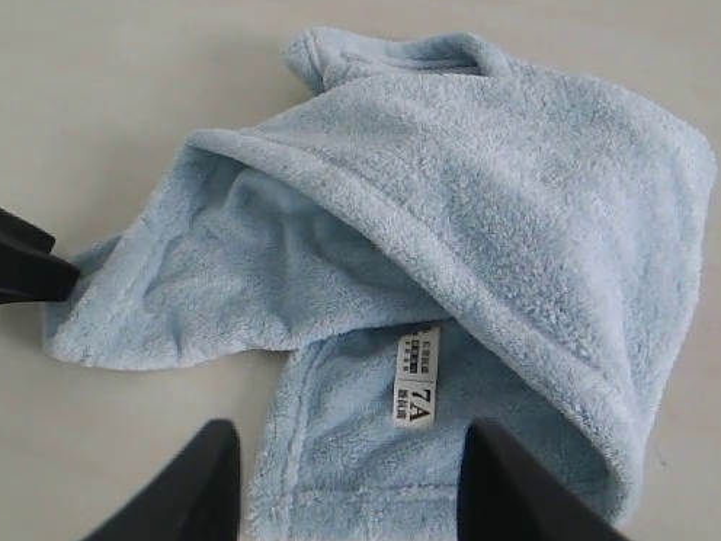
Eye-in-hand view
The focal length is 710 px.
[request] For this frame, decide whether the end effector is aligned with the label seen at column 419, row 346 to within 50 millimeters. Return a boolean.
[reply] False
[request] Determine if the end effector, advanced 130 millimeters along its pointing direction, would still be short of the label seen at column 419, row 346. Return a boolean.
[reply] True
[request] 510 millimeters forward along the gripper axis — would that still leave it short of the towel seen at column 464, row 233? Return a boolean.
[reply] False
[request] The towel seen at column 464, row 233 is to the right of the end effector, true? Return a boolean.
[reply] True
